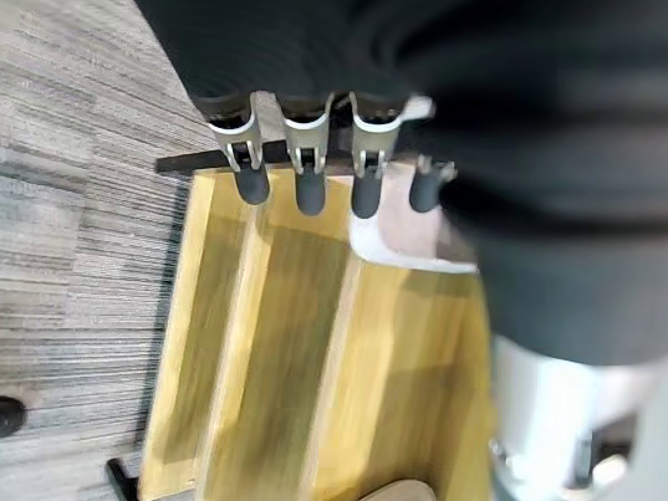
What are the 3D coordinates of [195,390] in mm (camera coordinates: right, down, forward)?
(-215, 221, 617)

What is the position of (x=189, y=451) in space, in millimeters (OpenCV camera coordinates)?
(-228, 321, 620)

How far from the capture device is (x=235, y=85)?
0.254 ft

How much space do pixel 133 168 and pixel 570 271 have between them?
0.659m

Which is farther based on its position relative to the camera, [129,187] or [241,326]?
[129,187]

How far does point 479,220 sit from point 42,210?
2.111ft

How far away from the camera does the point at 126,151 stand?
0.602m

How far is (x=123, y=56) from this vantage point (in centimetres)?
58.3

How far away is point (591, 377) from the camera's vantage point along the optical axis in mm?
85

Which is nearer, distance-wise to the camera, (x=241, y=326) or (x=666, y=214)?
(x=666, y=214)

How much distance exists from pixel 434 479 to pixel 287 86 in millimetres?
526

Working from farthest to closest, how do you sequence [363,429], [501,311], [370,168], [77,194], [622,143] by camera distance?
[77,194] → [363,429] → [370,168] → [501,311] → [622,143]

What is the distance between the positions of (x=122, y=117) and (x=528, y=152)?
659mm

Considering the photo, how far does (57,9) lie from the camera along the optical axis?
534 mm

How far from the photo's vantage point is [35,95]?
534mm

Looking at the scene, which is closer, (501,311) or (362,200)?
(501,311)

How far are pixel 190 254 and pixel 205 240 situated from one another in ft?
0.097

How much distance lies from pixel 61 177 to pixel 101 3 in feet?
0.784

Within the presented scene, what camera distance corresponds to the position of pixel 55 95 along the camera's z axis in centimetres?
54.6

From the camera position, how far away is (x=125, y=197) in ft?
2.004

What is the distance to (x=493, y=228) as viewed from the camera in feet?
0.203

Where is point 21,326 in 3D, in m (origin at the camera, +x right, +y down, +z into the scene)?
(-0.424, 0.105, 0.559)

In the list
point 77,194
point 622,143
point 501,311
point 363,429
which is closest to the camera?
point 622,143
